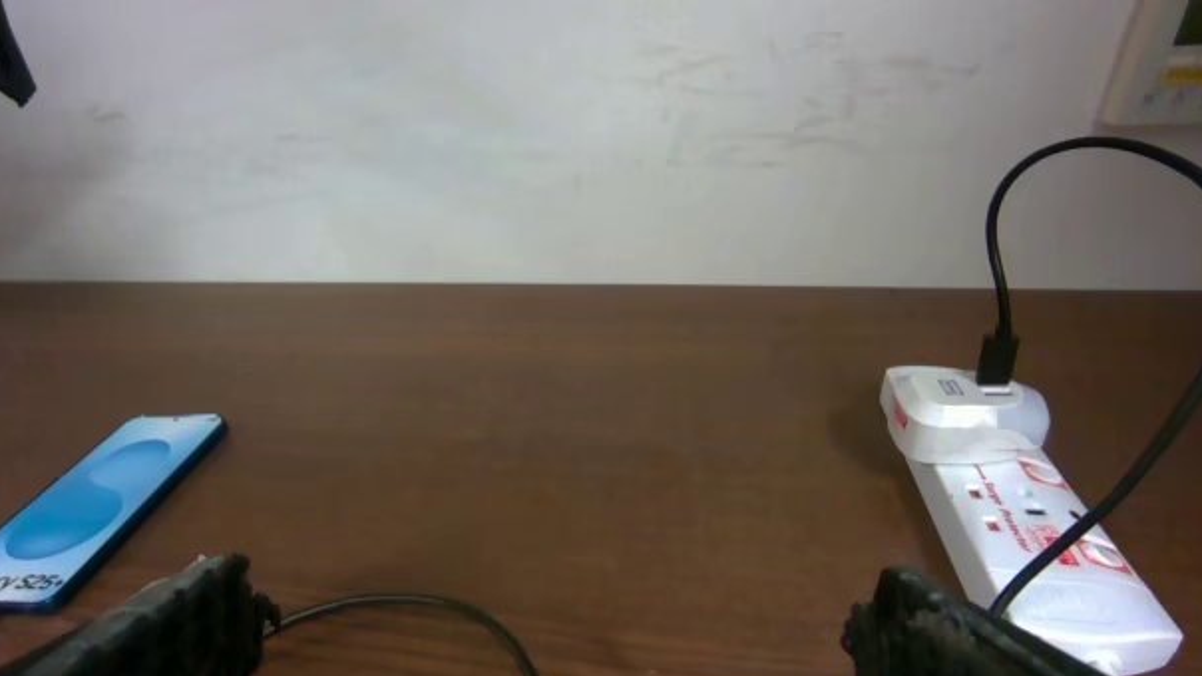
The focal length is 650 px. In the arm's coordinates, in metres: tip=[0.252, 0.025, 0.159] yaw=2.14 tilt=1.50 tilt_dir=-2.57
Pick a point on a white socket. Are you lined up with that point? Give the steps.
White socket: pixel (990, 498)
Going straight down, the gripper lands: below the image
Gap right in the image ≈ 0.196 m
Gap up in the image ≈ 0.173 m
Image right, in the arm's axes = (cos(yaw), sin(yaw)) = (cos(2.14), sin(2.14)) = (-0.539, 0.842)
Image up, in the arm's axes = (-sin(yaw), cos(yaw)) = (-0.842, -0.539)
Move = gap right × image right + gap up × image up = 0.196 × (-0.539, 0.842) + 0.173 × (-0.842, -0.539) = (-0.251, 0.072) m
Target = tip + move = (0.252, 0.025) + (-0.251, 0.072) = (0.001, 0.097) m
Distance to move = √((-0.251)² + 0.072²) = 0.261 m
Lined up (within 0.02 m)? 0.261 ≥ 0.02, so no
